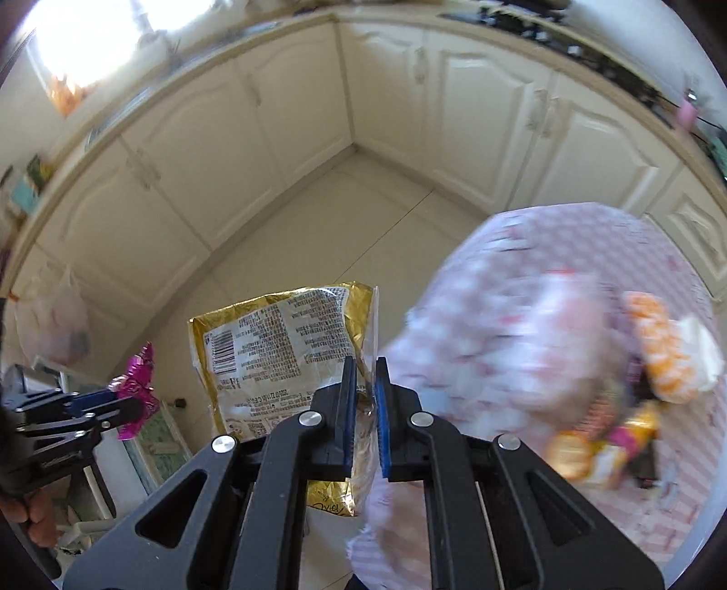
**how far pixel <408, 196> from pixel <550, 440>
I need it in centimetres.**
That's roughly 116.1 cm.

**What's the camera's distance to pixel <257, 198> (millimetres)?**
I'd say 1065 mm.

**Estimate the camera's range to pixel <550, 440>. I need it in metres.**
Depth: 0.162 m.

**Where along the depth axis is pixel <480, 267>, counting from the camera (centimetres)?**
Roughly 23.2 cm.

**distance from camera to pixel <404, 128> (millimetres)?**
Around 972 mm.

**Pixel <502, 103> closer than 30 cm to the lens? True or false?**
false

